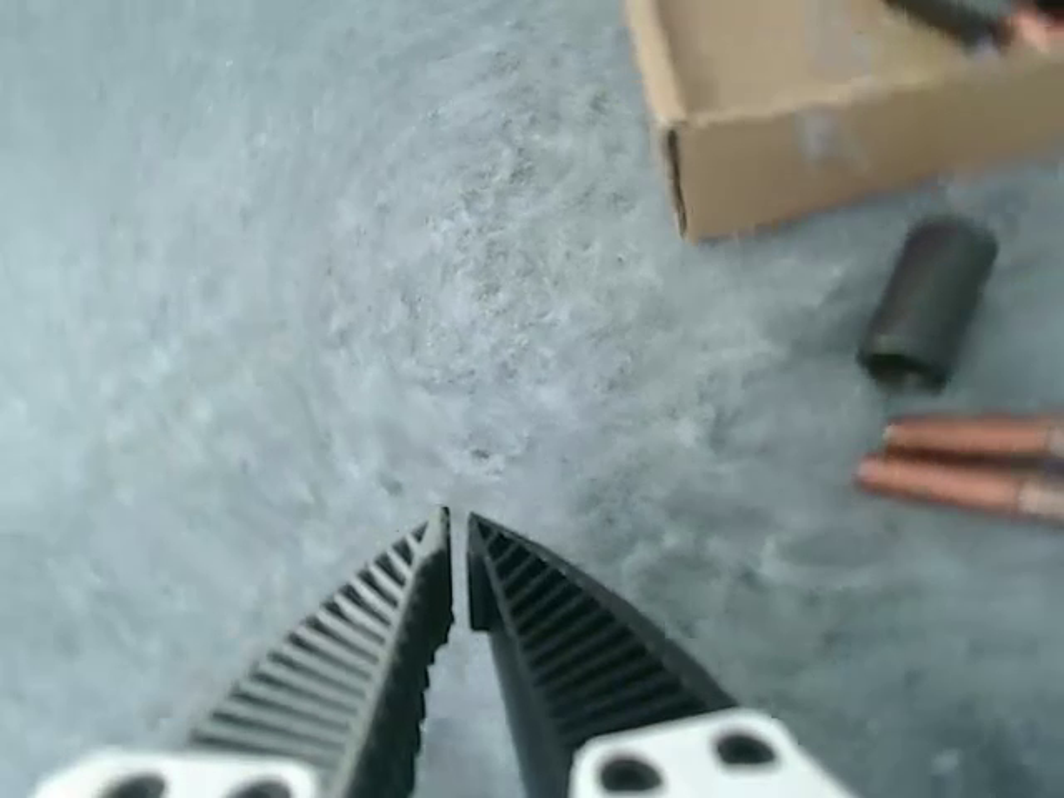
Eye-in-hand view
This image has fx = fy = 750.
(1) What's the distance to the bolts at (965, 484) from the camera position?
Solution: approximately 137 mm
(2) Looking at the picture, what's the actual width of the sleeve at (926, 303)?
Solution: approximately 17 mm
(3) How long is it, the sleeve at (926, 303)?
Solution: approximately 36 mm
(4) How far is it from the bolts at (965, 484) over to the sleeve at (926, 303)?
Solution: approximately 36 mm
